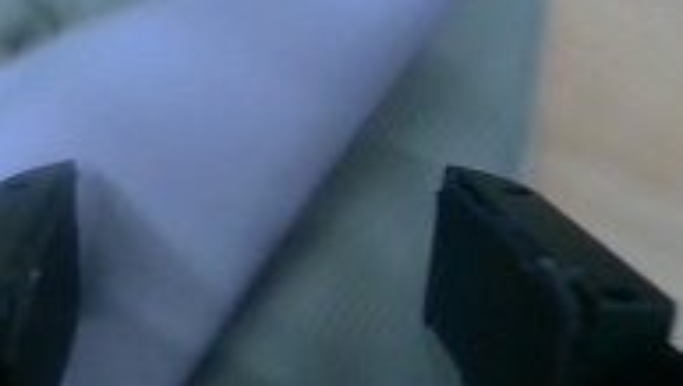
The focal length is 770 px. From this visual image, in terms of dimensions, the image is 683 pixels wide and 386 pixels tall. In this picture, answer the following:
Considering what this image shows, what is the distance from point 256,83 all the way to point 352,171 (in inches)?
1.01

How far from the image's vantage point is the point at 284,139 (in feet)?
0.312

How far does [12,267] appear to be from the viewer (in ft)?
0.214

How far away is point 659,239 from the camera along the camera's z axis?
156 mm

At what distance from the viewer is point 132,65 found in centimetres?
9.2

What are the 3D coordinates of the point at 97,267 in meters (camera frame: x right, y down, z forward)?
(-0.029, 0.009, 0.089)

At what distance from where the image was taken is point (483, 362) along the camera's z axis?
83 mm

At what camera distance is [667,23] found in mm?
175

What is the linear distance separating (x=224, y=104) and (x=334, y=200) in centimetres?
2.6

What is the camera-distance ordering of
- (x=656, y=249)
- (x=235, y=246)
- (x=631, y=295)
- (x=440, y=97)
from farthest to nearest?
1. (x=656, y=249)
2. (x=440, y=97)
3. (x=235, y=246)
4. (x=631, y=295)

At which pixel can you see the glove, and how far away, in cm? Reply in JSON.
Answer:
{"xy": [228, 86], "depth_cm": 9.3}

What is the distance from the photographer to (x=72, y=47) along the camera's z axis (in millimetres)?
94

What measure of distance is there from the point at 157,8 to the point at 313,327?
0.150 ft

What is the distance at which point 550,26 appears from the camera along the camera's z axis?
0.171 metres

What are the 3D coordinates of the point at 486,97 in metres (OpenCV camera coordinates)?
(0.021, -0.015, 0.125)

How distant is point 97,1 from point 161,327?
58 mm

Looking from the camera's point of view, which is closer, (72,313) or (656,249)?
(72,313)

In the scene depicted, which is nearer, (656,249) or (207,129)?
(207,129)
